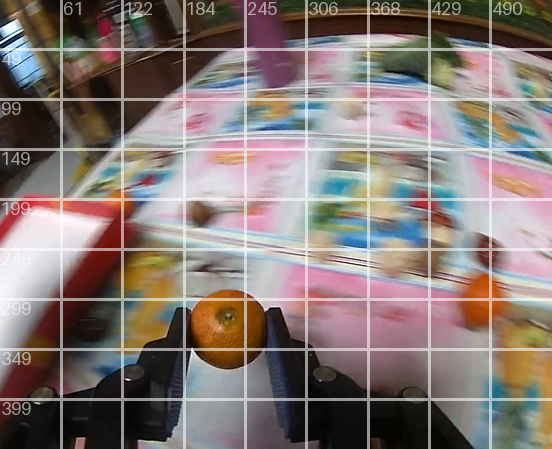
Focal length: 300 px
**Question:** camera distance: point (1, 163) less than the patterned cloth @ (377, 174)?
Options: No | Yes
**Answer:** No

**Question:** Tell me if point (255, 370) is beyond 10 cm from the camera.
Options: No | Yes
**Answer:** Yes

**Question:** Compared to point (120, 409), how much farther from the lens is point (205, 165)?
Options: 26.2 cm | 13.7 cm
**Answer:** 26.2 cm

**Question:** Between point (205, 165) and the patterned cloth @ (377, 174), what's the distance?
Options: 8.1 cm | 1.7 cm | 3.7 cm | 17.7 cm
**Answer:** 17.7 cm

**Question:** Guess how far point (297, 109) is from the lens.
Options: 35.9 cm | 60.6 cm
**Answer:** 35.9 cm

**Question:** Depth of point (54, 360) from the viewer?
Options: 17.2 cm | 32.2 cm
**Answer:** 17.2 cm

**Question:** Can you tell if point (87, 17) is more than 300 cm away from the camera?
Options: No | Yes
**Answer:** No

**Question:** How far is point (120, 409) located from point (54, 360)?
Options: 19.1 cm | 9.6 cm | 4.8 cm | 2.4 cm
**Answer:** 19.1 cm

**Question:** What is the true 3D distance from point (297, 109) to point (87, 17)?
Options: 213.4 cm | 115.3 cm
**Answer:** 213.4 cm

